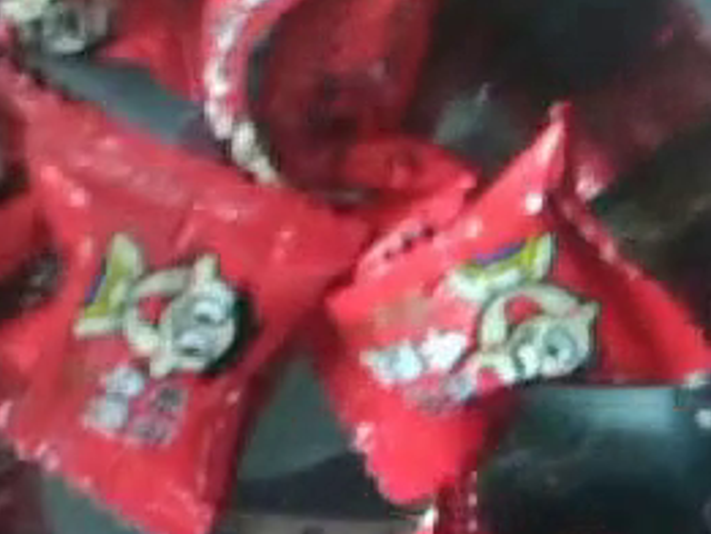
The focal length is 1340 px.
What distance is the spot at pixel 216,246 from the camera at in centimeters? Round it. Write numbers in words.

thirteen centimetres

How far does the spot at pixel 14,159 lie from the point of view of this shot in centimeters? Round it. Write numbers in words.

fourteen centimetres

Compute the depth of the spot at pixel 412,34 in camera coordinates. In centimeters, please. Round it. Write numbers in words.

thirteen centimetres

